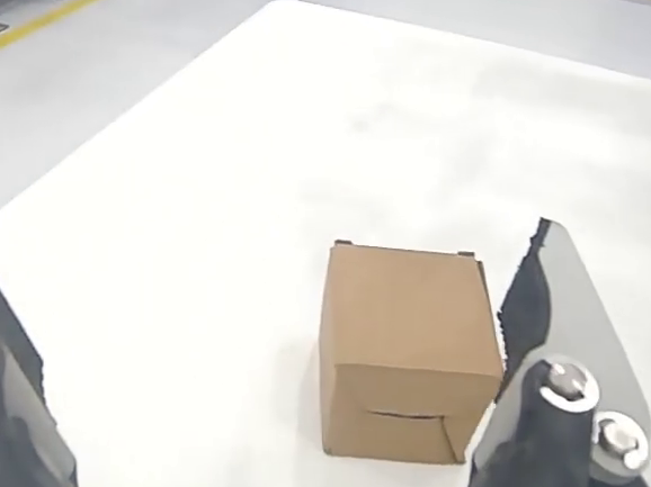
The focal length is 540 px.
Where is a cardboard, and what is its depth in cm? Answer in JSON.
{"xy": [410, 359], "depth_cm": 24.5}
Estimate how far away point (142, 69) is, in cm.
198.0
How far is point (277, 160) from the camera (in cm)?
50.1
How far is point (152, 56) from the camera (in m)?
2.052
